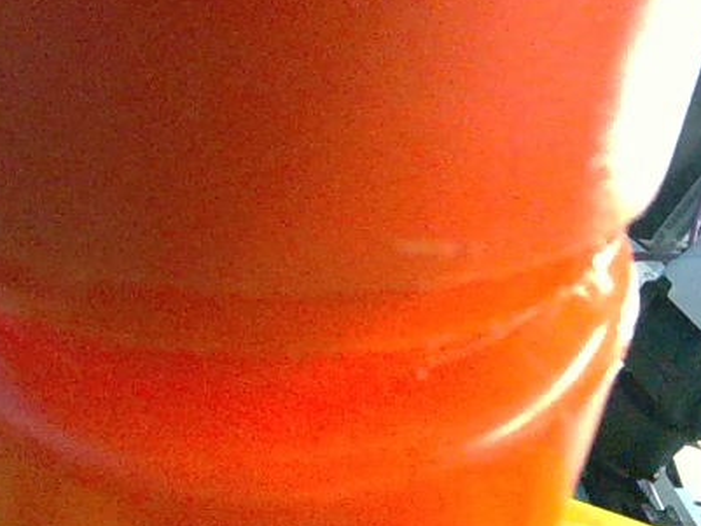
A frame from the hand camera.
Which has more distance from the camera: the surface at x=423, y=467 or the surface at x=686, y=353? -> The surface at x=686, y=353
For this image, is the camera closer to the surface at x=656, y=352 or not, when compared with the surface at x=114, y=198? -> No
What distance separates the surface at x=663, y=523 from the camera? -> 0.479 meters
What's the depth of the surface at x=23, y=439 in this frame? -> 0.046 meters
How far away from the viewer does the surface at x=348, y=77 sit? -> 0.039 meters
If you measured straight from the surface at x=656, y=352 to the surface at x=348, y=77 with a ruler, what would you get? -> 0.456 meters
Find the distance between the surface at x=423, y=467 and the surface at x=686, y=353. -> 0.432 meters
